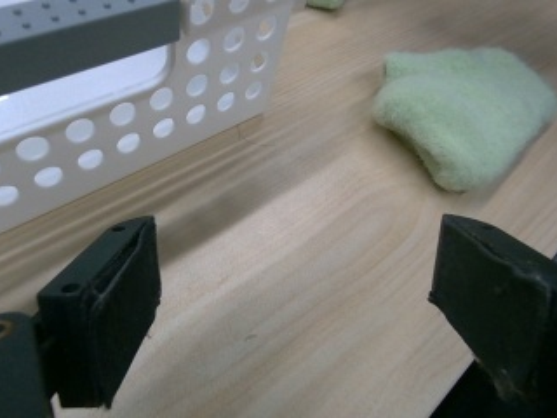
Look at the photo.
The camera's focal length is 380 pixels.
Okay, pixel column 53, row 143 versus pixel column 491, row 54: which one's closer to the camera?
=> pixel column 53, row 143
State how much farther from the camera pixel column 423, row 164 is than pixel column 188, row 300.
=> about 2.3 inches
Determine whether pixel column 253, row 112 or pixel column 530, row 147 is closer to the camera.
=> pixel column 253, row 112
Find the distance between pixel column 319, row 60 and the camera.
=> about 8.8 inches
